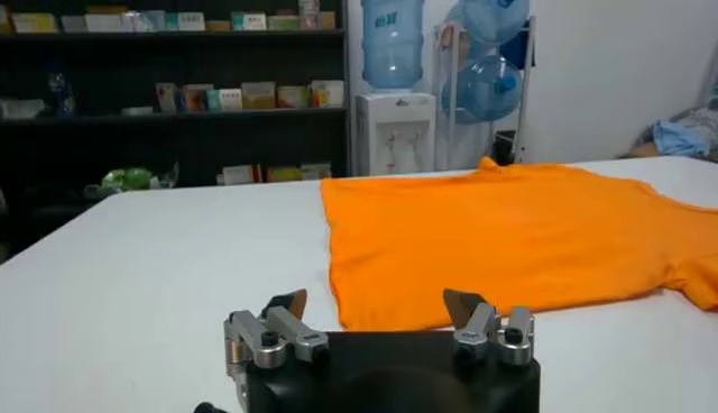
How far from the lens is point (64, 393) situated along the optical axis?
0.259 m

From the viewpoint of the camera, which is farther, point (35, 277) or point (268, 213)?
point (268, 213)

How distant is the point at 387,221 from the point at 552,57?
1.943 m

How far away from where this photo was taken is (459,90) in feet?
5.341

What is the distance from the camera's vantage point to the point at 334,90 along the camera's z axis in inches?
61.82

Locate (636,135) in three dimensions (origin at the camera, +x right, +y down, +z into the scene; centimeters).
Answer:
(165.5, -45.1, 220.1)

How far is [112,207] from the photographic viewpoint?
611mm

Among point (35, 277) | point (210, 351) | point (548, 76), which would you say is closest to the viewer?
point (210, 351)

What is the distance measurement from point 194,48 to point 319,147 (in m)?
0.713

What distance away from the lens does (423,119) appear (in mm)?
1566

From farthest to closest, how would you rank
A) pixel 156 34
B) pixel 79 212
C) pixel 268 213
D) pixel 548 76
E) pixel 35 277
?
pixel 548 76 → pixel 79 212 → pixel 156 34 → pixel 268 213 → pixel 35 277

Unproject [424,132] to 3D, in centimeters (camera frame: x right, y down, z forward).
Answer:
(27.0, -33.4, 160.3)

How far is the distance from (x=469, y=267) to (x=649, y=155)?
2221 mm

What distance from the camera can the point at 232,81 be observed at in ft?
5.676

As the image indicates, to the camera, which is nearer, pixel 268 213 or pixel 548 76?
pixel 268 213

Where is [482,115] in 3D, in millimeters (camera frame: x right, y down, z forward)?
(524, -412, 1598)

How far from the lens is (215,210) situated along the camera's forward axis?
0.582 meters

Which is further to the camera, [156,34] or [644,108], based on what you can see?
[644,108]

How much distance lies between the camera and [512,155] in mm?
1823

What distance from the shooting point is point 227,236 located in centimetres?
49.2

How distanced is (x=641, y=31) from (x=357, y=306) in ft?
8.155

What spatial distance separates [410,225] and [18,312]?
0.428m

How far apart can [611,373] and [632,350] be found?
1.42 inches
